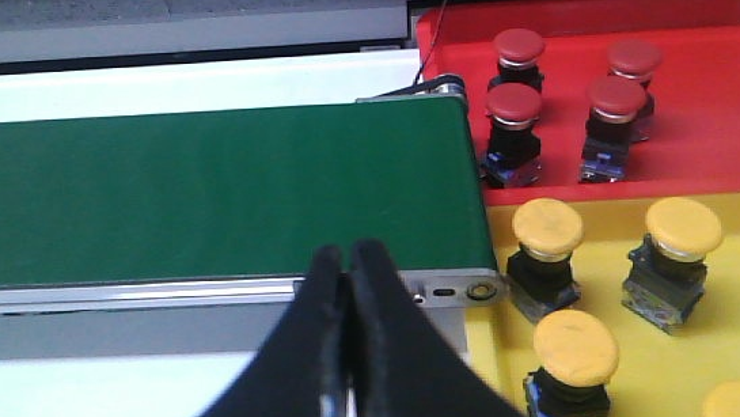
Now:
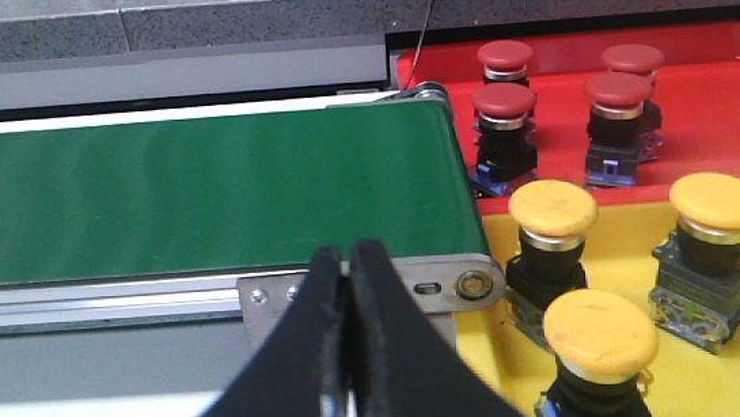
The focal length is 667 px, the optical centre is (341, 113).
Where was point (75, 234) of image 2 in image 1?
[157, 233]
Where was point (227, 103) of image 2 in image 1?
[258, 58]
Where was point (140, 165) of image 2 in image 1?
[200, 160]
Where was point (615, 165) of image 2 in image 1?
[608, 158]
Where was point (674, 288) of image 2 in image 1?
[642, 283]
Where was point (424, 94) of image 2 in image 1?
[443, 88]
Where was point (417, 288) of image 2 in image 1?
[436, 292]
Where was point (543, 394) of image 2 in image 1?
[531, 374]
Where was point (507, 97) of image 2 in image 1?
[517, 103]
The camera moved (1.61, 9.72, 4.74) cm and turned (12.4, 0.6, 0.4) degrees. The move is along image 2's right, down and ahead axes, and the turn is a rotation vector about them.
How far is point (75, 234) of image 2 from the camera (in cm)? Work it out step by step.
In image 1: (157, 233)
Lens distortion: small
With the camera's turn undone = (157, 233) rotated by (-12.4, -0.6, -0.4) degrees = (138, 393)
Disparity in y = 393 − 234 = 159 px
Pixels from centre = 393 − 113 = 280 px
Depth = (focal length × move down − pixels from centre × move ahead) / disparity = (667 × 9.72 − 280 × 4.74) / 159 = (6483.24 − 1327.2) / 159 = 5156.04 / 159 = 32.4 cm
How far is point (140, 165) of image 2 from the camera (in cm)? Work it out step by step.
In image 1: (200, 160)
Lens distortion: small
With the camera's turn undone = (200, 160) rotated by (-12.4, -0.6, -0.4) degrees = (188, 311)
Disparity in y = 311 − 165 = 146 px
Pixels from centre = 311 − 113 = 198 px
Depth = (focal length × move down − pixels from centre × move ahead) / disparity = (667 × 9.72 − 198 × 4.74) / 146 = (6483.24 − 938.52) / 146 = 5544.72 / 146 = 38.0 cm
